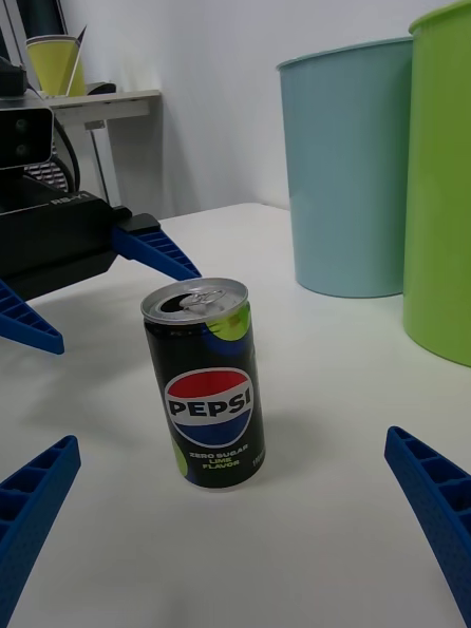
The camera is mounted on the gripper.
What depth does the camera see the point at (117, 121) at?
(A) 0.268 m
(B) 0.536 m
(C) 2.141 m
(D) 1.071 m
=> (C)
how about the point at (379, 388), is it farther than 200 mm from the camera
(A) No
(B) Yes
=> (B)
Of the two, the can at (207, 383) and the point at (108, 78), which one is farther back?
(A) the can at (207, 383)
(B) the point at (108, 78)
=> (B)
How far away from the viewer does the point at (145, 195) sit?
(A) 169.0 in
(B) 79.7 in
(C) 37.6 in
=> (B)
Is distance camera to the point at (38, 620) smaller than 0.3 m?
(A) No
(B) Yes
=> (B)
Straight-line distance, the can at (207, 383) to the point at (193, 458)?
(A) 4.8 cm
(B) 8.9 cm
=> (A)
